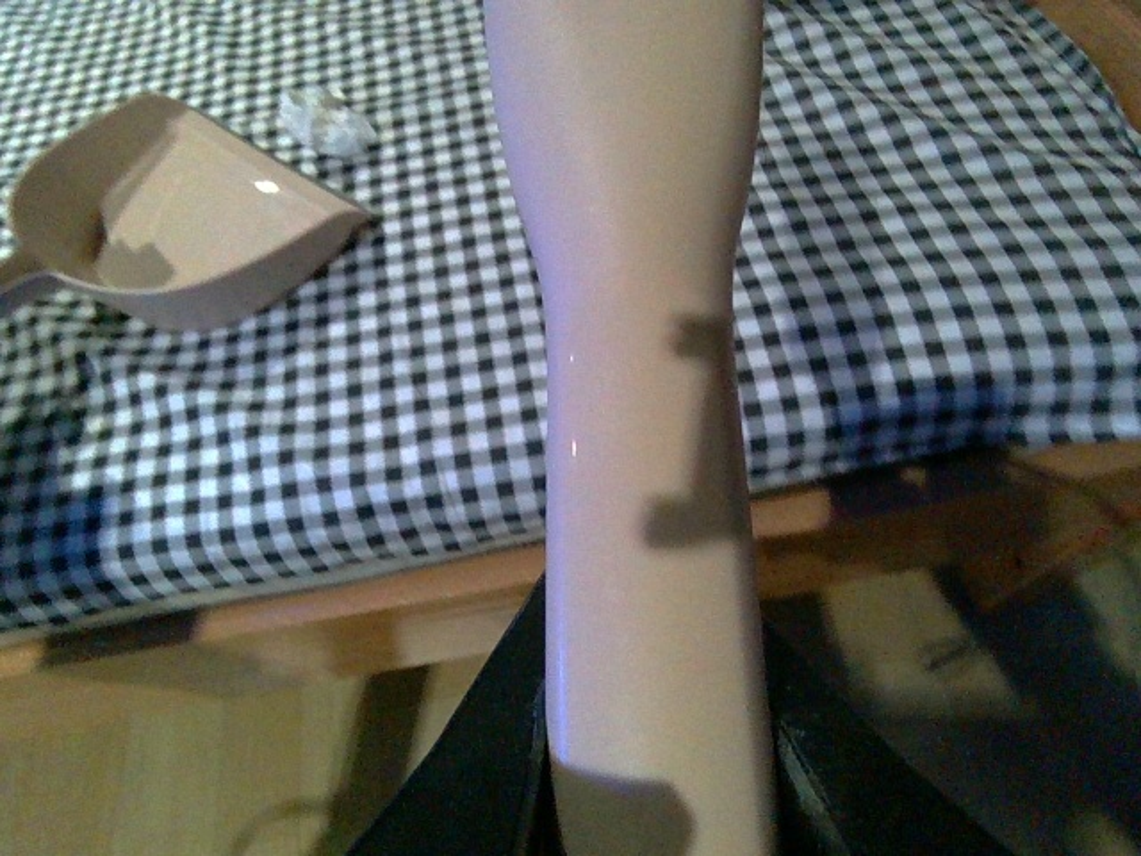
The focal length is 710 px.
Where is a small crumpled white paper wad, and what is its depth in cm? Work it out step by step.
Position in the image: (325, 122)
Opposite edges: (283, 95), (362, 152)
Size in pixels = sqrt((362 - 283)**2 + (152 - 95)**2) = 97 px
Actual size ~ 6.8 cm
Distance = focal length * actual size / size in pixels = 710 * 6.8 / 97 = 49.8 cm
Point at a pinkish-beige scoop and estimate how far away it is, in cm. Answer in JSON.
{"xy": [175, 214], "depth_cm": 52.9}
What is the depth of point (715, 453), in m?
0.08
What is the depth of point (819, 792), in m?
0.07
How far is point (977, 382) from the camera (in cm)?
38.8
